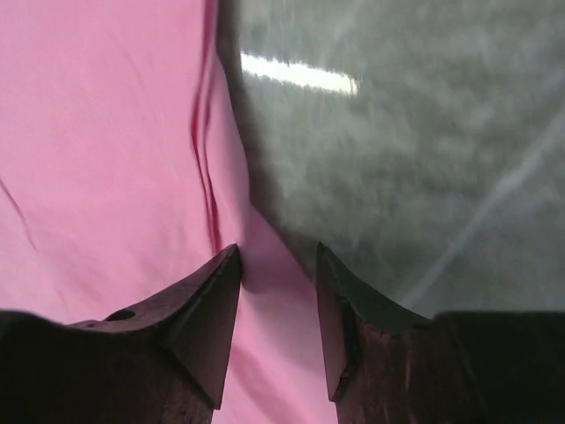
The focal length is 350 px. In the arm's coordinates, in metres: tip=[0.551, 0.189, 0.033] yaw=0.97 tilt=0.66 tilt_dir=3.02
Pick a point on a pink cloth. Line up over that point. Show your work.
Pink cloth: pixel (124, 174)
Spot straight below the gripper: (282, 247)
Offset right in the image ≈ -0.083 m
Offset up in the image ≈ 0.028 m
Image right, in the arm's axes = (cos(yaw), sin(yaw)) = (cos(0.97), sin(0.97)) = (0.565, 0.825)
Image up, in the arm's axes = (-sin(yaw), cos(yaw)) = (-0.825, 0.565)
Move = offset right × image right + offset up × image up = -0.083 × (0.565, 0.825) + 0.028 × (-0.825, 0.565) = (-0.070, -0.053) m
Goal = tip + move = (0.551, 0.189) + (-0.070, -0.053) = (0.481, 0.136) m
Length of the move = √((-0.070)² + (-0.053)²) = 0.088 m
Lined up to begin with (within 0.02 m)? 0.088 ≥ 0.02, so no
